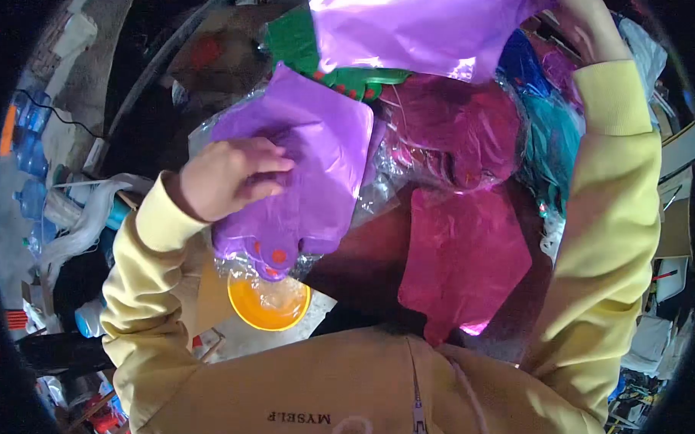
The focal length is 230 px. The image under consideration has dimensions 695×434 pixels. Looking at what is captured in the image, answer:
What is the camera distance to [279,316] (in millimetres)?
681

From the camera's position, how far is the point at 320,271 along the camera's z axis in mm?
316

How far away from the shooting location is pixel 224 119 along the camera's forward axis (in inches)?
11.95

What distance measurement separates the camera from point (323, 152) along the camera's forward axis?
0.903ft

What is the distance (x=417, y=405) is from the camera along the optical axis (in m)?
0.131

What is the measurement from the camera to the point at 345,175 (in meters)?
0.273

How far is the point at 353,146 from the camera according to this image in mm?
256

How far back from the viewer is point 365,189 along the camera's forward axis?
0.999 feet

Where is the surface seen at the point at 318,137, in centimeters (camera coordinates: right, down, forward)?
(-3.6, -9.8, 27.5)

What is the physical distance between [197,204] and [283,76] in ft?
0.679

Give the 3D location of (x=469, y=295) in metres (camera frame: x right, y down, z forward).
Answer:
(0.181, 0.118, 0.300)

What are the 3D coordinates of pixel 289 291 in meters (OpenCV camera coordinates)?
(-0.195, 0.248, 0.738)

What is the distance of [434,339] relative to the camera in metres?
0.296
